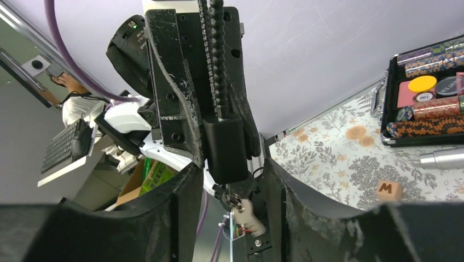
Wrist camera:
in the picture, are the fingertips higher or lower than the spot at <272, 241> higher
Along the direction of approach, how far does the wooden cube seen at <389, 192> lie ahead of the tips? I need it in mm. 99 mm
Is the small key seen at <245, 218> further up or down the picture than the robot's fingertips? down
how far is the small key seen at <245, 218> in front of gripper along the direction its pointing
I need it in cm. 10.4 cm
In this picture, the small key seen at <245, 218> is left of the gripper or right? right
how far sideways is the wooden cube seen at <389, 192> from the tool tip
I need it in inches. right 10.5 in
